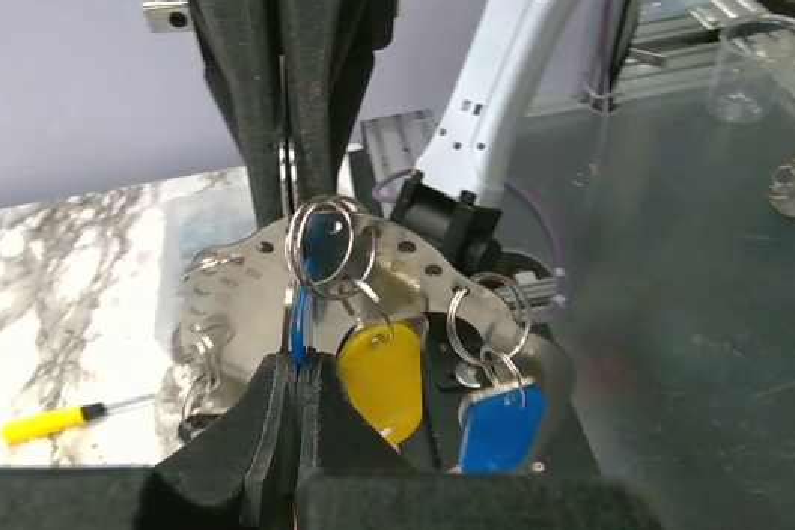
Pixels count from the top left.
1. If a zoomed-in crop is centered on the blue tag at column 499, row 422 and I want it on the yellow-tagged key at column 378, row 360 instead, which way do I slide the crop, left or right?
Left.
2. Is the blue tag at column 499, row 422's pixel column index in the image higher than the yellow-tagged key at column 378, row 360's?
Yes.
